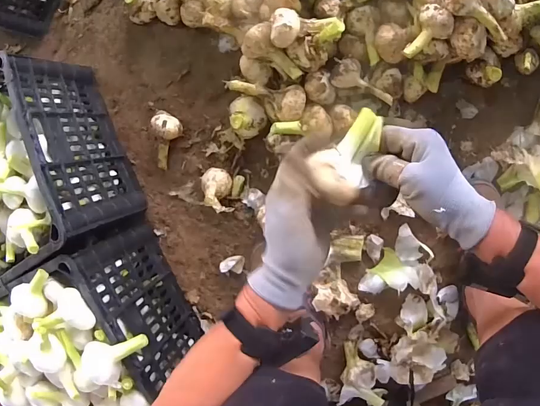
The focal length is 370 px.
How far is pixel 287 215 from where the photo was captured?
1.077 feet

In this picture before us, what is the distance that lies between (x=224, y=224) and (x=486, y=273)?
0.413 m

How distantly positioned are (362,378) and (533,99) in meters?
0.556

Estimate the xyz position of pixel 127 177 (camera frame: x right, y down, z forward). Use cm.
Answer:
(-24.8, -4.2, 61.4)

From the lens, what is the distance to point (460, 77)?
0.484m

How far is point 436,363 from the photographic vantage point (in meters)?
0.541

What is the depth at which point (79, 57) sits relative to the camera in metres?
0.618

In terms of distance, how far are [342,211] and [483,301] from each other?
257 millimetres

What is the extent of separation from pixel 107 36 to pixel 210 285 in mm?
501

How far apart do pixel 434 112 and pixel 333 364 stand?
0.462 m

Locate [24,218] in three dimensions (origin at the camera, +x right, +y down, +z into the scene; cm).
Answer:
(-34.3, 3.0, 43.9)

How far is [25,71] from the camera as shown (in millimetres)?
451

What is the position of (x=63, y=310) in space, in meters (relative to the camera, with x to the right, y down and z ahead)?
(-0.273, 0.147, 0.425)

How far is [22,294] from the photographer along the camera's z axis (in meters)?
0.422

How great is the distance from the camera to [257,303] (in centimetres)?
34.4

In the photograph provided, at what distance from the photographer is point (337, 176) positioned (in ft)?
1.055

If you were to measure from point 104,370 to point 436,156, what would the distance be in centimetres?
45.6

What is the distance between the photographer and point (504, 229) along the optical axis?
28.5cm
